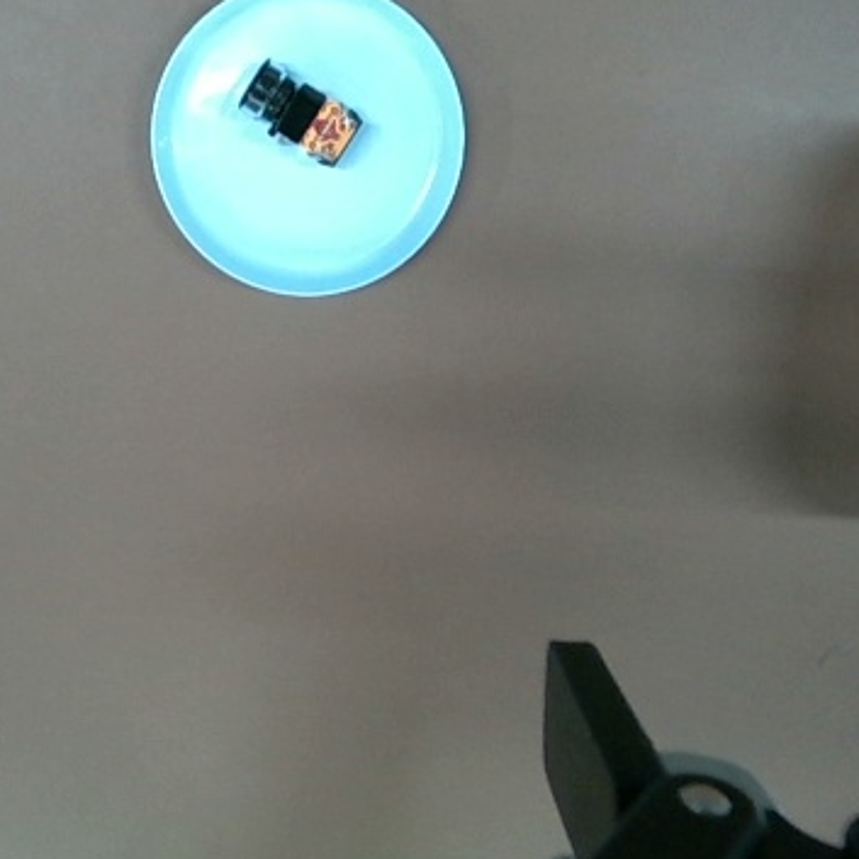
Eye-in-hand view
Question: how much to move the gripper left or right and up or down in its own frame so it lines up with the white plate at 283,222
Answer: left 1.7 cm; up 9.5 cm

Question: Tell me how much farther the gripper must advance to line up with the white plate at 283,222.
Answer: 42.7 cm

